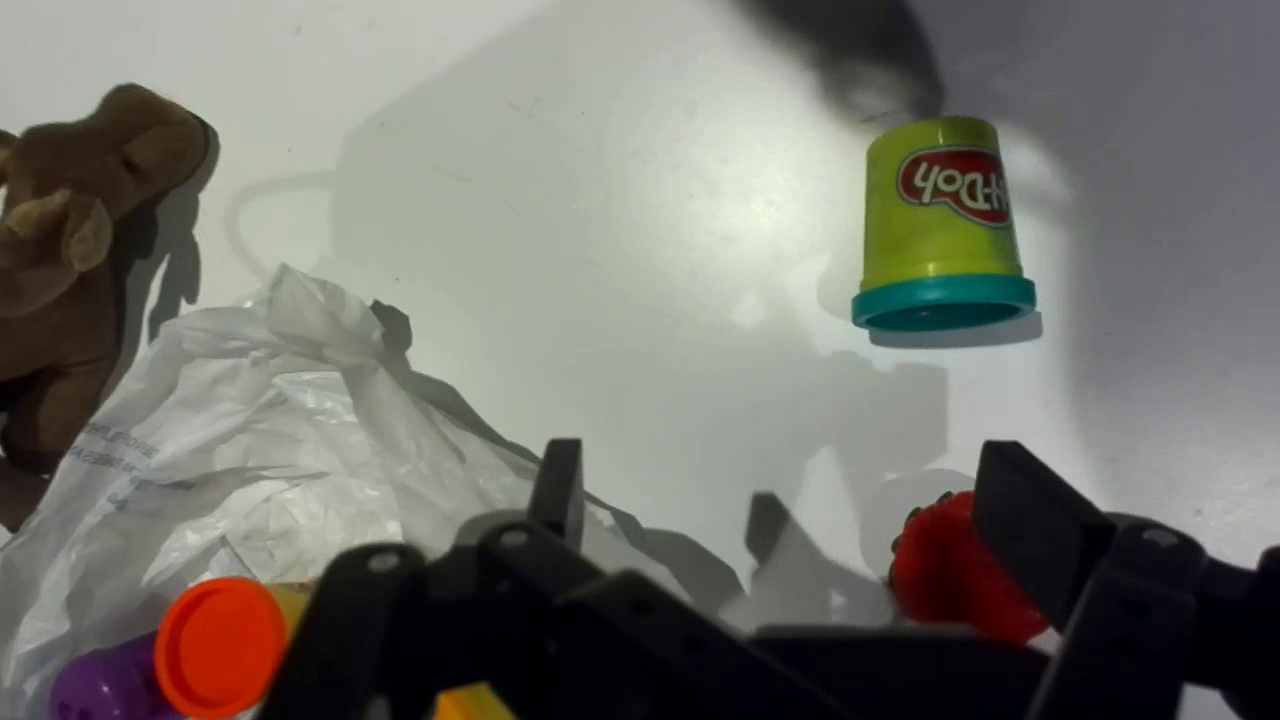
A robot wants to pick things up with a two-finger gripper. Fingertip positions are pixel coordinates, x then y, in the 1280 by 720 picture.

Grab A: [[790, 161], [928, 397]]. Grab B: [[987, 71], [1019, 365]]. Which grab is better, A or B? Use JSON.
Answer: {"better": "B", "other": "slips"}

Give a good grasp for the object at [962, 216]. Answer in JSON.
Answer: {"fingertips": [[828, 239], [1050, 210]]}

